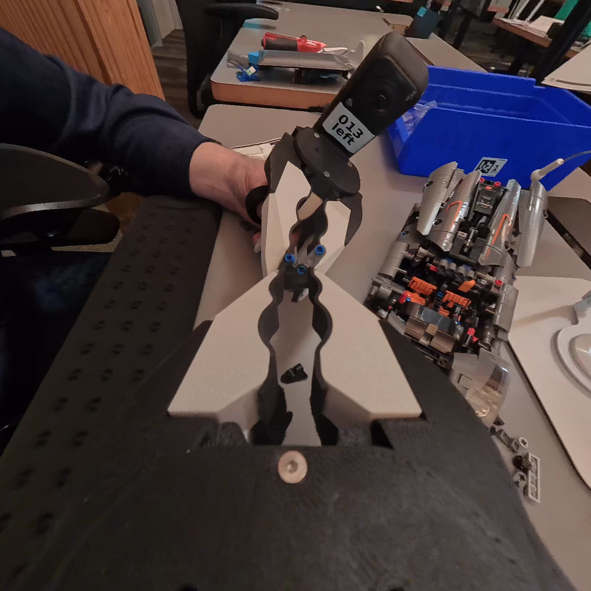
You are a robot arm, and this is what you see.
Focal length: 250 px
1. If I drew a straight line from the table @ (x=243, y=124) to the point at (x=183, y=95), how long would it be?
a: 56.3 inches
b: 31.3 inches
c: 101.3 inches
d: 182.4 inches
c
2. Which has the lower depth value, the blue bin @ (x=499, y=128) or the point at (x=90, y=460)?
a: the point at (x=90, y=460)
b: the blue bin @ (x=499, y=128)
a
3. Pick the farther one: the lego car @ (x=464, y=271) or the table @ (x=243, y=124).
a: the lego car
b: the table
b
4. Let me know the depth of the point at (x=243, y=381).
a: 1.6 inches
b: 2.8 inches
b
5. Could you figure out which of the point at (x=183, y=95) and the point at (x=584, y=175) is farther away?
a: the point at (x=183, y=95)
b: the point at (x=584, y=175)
a
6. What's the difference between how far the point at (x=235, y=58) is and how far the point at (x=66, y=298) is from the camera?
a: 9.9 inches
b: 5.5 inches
a
